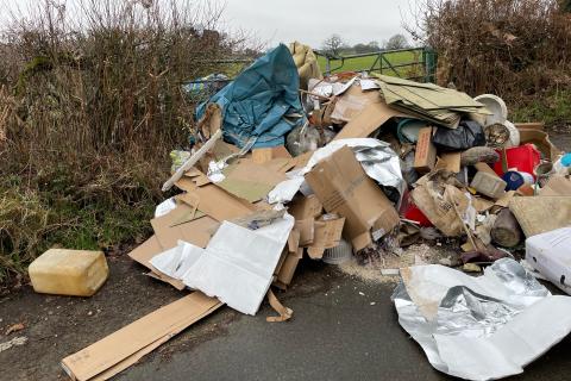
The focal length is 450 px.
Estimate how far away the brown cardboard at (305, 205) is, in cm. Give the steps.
Opposite edges: (288, 208), (322, 208)
Physical span: about 29.7 cm
Apparent span = 322 - 288 = 34 px
Distance from the camera = focal length * physical span / apparent span = 450 * 29.7 / 34 = 393.1 cm
